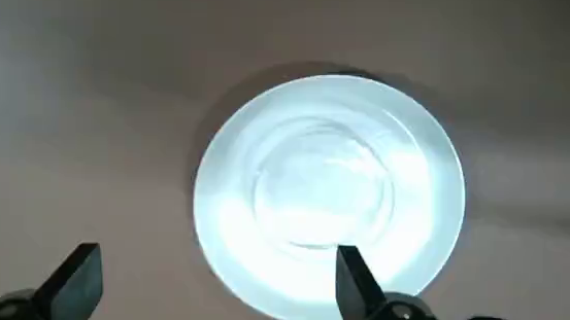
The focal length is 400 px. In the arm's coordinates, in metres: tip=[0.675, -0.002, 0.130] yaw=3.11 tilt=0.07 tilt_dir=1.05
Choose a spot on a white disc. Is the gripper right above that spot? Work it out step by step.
White disc: at (330, 162)
Going straight down, the gripper lands at: (238, 160)
Offset right in the image ≈ 0.064 m
Offset up in the image ≈ -0.001 m
Image right, in the arm's axes = (cos(yaw), sin(yaw)) = (cos(3.11), sin(3.11)) = (-1.000, 0.032)
Image up, in the arm's axes = (-sin(yaw), cos(yaw)) = (-0.032, -1.000)
Move = offset right × image right + offset up × image up = 0.064 × (-1.000, 0.032) + (-0.001) × (-0.032, -1.000) = (-0.064, 0.003) m
Goal = tip + move = (0.675, -0.002) + (-0.064, 0.003) = (0.611, 0.001) m
Distance to move = √((-0.064)² + 0.003²) = 0.064 m
Lined up (within 0.02 m)? 0.064 ≥ 0.02, so no
